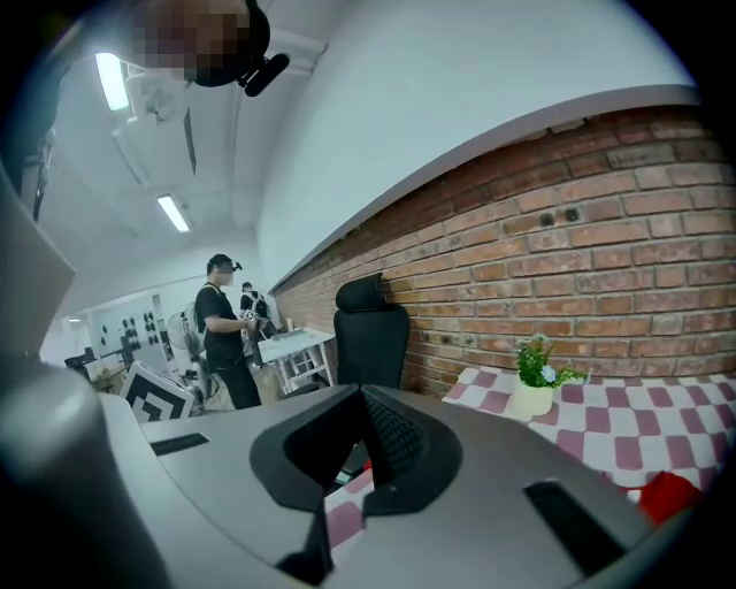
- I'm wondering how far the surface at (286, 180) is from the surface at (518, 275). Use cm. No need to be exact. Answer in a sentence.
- The distance of the surface at (518, 275) from the surface at (286, 180) is about 179 centimeters.
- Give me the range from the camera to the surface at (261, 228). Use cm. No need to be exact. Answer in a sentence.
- Measured from the camera, the surface at (261, 228) is 271 centimeters away.
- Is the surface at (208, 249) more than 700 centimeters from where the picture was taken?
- No.
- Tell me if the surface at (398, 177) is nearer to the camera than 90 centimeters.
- Yes.
